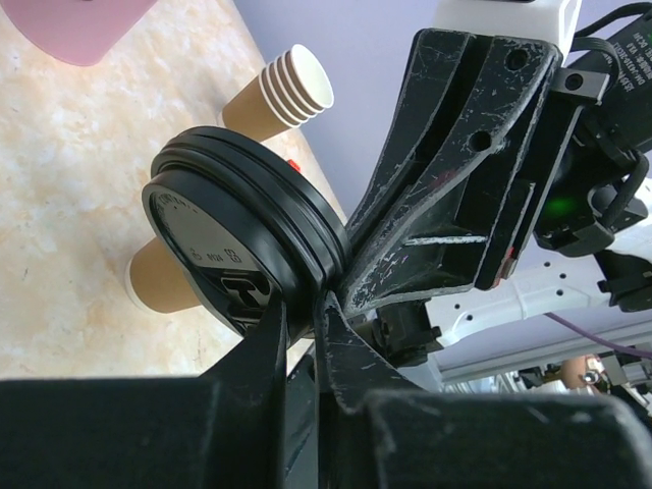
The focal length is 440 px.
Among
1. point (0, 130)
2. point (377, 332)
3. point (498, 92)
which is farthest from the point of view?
point (377, 332)

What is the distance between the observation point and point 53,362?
30.8cm

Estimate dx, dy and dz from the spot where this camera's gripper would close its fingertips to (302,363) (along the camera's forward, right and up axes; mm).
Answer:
(407, -23, -131)

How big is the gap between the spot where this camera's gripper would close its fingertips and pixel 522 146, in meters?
0.105

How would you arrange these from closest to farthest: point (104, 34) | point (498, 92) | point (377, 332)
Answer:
point (498, 92)
point (104, 34)
point (377, 332)

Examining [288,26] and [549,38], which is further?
[288,26]

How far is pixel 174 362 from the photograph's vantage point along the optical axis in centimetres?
39.8

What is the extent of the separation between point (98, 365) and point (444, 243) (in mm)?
287

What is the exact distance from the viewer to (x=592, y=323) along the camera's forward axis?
84.2 centimetres

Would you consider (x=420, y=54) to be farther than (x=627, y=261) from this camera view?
No

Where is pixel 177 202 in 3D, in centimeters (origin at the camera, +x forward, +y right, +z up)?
(14.0, -4.8, 1.4)

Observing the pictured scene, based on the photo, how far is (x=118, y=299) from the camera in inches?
14.65

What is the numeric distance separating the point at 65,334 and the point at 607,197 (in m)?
0.390

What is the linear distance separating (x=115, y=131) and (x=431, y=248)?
1.252ft

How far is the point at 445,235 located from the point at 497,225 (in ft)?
0.093

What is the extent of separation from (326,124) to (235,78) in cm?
23.2

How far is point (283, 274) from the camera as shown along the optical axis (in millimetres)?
133

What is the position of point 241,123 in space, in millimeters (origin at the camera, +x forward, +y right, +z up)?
(585, -113, 162)

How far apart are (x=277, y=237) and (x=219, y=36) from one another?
2.216 feet

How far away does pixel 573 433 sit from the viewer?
0.105 feet

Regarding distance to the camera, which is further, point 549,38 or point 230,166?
point 549,38

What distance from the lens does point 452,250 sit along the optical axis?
7.64 inches

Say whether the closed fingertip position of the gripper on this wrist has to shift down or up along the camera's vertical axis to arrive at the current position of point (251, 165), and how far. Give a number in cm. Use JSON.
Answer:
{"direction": "up", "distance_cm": 4.3}

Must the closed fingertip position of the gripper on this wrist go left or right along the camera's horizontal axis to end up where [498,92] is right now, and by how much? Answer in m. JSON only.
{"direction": "right", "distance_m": 0.071}

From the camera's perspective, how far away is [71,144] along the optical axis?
15.30 inches

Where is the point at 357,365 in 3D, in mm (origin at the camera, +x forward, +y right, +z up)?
(85, 6, -23)

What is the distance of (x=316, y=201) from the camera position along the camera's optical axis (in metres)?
0.139
